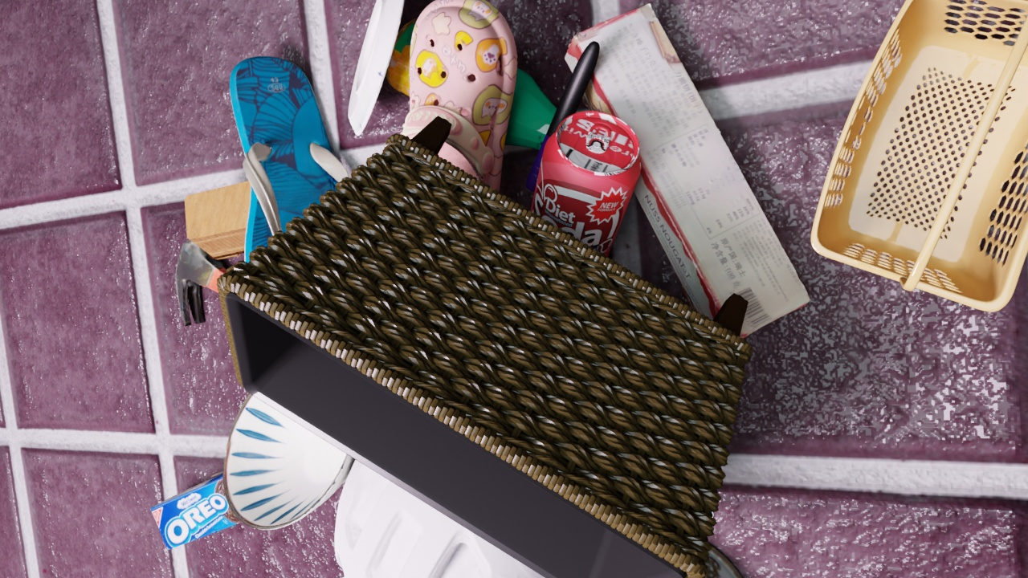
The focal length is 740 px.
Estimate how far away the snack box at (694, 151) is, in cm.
59.3
